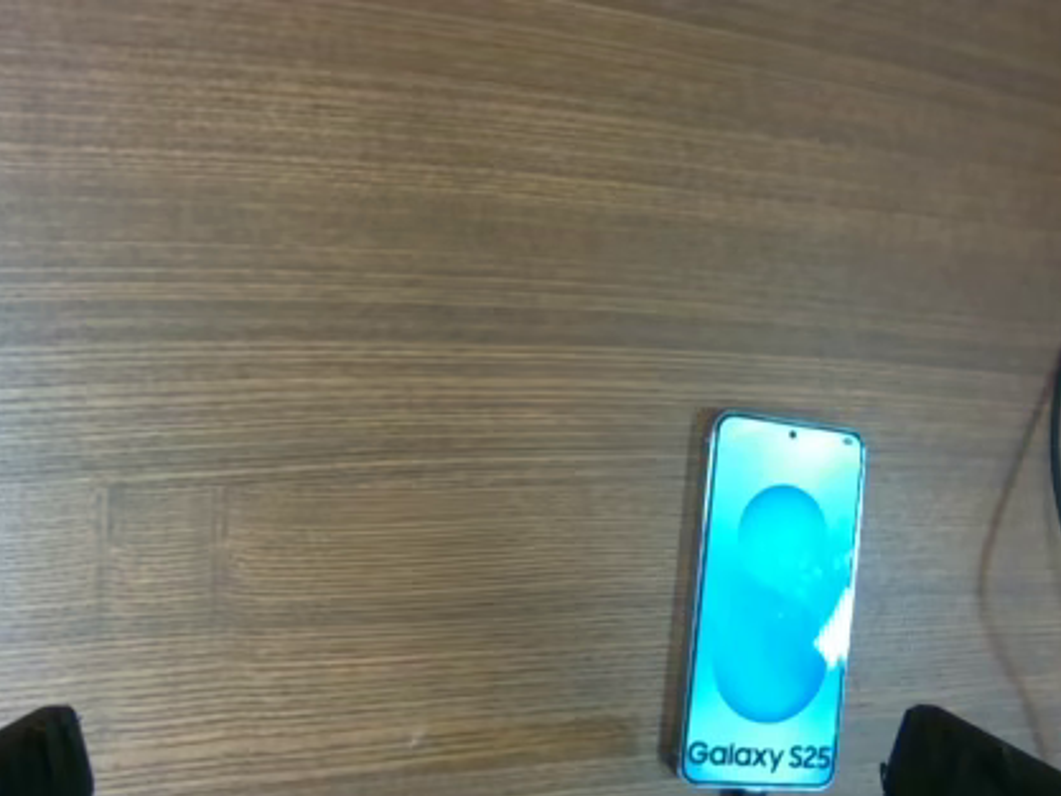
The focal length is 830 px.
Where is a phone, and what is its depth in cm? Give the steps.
Position in the image: (779, 532)
Opposite edges: (756, 786), (789, 421)
Size in the image = sqrt((789 - 756)^2 + (786 - 421)^2) = 366 px
True size: about 14.5 cm
Depth = focal length * true size / size in the image = 830 * 14.5 / 366 = 32.9 cm
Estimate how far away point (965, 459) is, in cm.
36.6
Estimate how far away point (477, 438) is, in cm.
30.6
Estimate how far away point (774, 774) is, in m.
0.325
